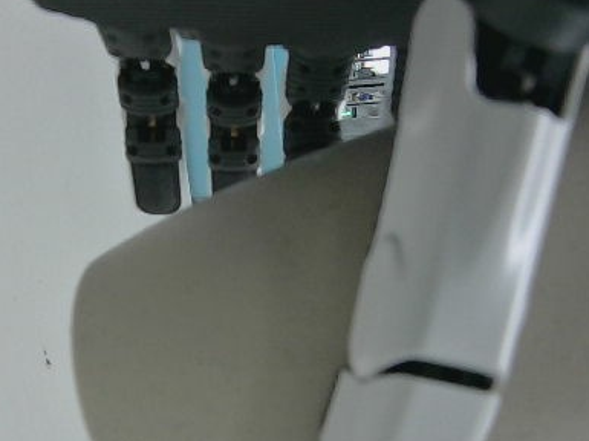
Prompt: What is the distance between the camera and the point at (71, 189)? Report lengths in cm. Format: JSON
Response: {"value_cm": 38.2}

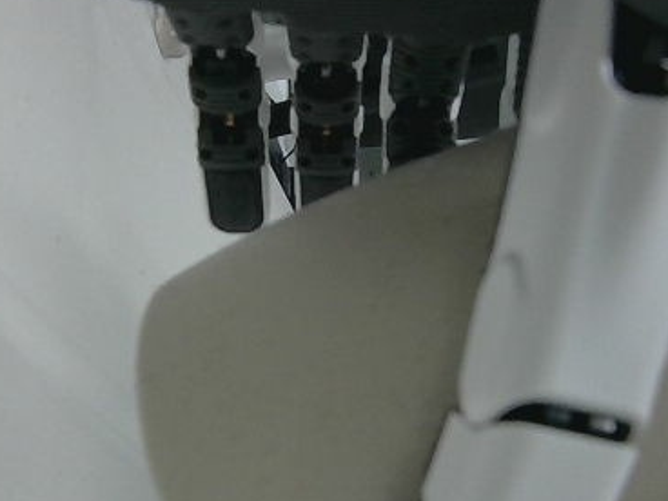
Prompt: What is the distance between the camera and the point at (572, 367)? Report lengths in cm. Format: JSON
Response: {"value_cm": 7.9}

